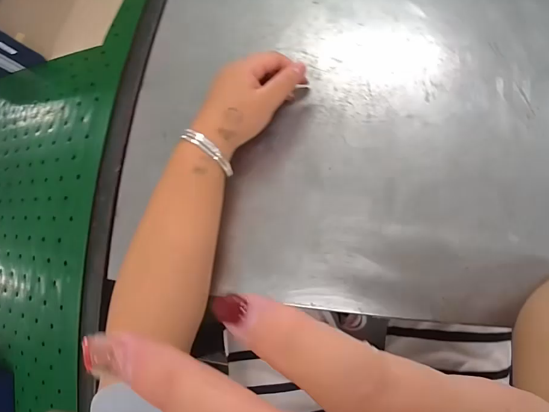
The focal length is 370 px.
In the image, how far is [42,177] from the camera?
48.7 centimetres

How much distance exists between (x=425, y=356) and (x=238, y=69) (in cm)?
39.2

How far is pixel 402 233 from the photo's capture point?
1.069 ft

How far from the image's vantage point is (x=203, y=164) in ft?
1.085

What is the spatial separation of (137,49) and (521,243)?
0.532 m

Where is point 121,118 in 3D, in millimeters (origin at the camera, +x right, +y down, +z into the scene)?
(-201, -122, 453)

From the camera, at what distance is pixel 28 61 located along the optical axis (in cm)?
55.6

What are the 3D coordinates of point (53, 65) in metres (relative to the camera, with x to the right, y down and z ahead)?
(-0.393, -0.271, 0.552)

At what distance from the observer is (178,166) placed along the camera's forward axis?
33.3cm

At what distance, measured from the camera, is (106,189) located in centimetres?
43.3

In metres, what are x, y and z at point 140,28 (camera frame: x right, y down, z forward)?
(-0.199, -0.279, 0.494)

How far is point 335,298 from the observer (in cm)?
32.9

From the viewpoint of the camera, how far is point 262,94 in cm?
34.2

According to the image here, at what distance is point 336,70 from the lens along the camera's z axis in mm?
388

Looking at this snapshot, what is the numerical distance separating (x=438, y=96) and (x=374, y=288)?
209 mm
